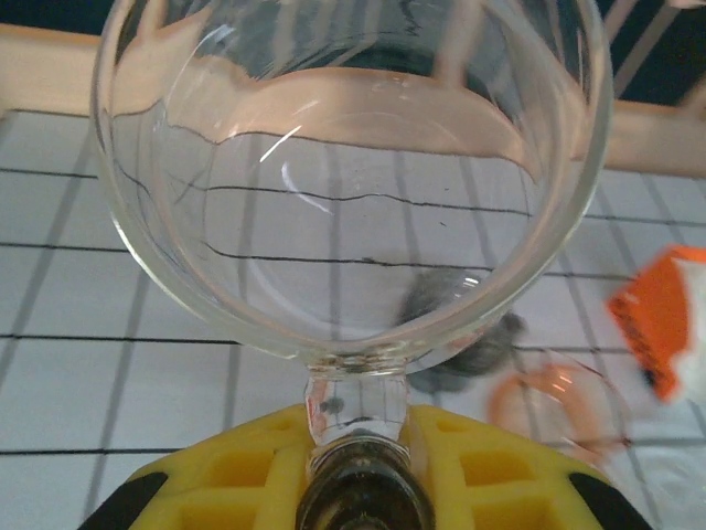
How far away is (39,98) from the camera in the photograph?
1.729 feet

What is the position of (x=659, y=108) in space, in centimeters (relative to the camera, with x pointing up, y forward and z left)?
(21.6, 58.9, -42.1)

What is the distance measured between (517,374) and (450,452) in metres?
0.432

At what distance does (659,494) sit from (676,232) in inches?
14.98

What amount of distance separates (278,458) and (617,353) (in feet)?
1.761

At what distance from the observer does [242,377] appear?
1.359 ft

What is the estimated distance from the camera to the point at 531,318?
1.656 ft

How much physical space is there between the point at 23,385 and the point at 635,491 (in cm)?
57.5

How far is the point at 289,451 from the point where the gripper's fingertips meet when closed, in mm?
23

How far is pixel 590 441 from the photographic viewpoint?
1.434 ft

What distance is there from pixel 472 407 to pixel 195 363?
27.5cm

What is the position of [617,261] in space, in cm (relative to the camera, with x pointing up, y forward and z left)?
(0.8, 57.6, -35.5)

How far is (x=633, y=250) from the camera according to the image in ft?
1.941

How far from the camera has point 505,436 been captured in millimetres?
76

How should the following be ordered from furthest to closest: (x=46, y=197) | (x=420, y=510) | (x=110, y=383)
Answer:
(x=46, y=197) → (x=110, y=383) → (x=420, y=510)

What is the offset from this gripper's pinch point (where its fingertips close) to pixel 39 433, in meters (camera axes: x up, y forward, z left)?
(-0.104, 0.267, 0.262)

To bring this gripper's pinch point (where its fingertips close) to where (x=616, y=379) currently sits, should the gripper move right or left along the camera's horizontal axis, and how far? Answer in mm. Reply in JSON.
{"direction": "right", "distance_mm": 293}

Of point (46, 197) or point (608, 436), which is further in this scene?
point (46, 197)

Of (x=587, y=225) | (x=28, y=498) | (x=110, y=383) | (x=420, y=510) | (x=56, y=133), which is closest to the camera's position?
(x=420, y=510)

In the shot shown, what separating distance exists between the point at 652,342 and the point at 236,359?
17.19 inches

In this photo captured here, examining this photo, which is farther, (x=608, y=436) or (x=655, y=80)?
(x=655, y=80)

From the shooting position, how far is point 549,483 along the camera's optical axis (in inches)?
2.43

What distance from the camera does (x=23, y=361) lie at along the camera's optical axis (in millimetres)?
388

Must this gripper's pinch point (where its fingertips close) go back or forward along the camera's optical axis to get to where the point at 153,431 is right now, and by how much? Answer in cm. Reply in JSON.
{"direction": "forward", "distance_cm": 28.3}

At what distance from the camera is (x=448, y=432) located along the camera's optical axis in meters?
0.078

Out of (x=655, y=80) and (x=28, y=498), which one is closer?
(x=28, y=498)

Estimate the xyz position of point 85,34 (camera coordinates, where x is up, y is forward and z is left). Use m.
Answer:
(0.251, 0.467, 0.287)
